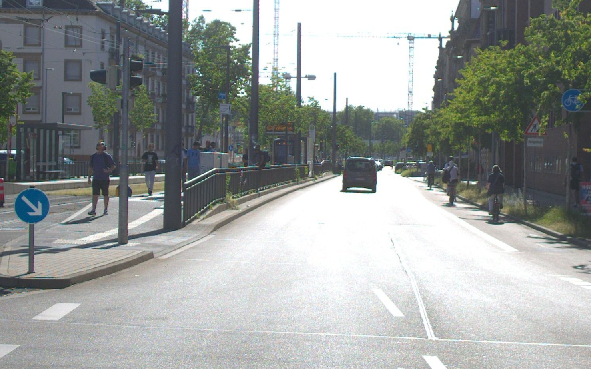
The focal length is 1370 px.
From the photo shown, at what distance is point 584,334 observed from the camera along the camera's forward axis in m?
13.9

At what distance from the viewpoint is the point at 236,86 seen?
4463 centimetres

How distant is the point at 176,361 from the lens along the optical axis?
36.8 feet

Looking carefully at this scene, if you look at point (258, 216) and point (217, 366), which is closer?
point (217, 366)

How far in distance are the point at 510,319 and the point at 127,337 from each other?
4.74 metres

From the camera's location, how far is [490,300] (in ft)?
57.2

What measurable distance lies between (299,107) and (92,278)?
52.0m

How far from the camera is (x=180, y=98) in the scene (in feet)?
95.2

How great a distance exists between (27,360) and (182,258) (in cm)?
1173

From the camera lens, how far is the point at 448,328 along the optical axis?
14163mm

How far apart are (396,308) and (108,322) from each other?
3.92 metres

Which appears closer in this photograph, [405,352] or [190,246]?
[405,352]

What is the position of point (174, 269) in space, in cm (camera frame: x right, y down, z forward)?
(-182, 126, 2065)

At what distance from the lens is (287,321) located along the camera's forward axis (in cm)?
1430

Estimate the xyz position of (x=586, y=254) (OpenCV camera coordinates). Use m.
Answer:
(6.08, 1.46, 28.62)

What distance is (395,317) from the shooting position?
15.0 metres

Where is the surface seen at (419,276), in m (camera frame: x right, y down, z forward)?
(1.89, 1.39, 20.88)

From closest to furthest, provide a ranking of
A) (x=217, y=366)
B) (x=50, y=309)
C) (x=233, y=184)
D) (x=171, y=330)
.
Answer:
(x=217, y=366)
(x=171, y=330)
(x=50, y=309)
(x=233, y=184)

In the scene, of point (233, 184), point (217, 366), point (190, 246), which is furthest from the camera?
point (233, 184)

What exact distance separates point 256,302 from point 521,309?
10.3 ft

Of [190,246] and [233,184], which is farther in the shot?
[233,184]

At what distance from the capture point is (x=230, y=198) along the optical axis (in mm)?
37217

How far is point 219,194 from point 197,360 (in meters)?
23.2
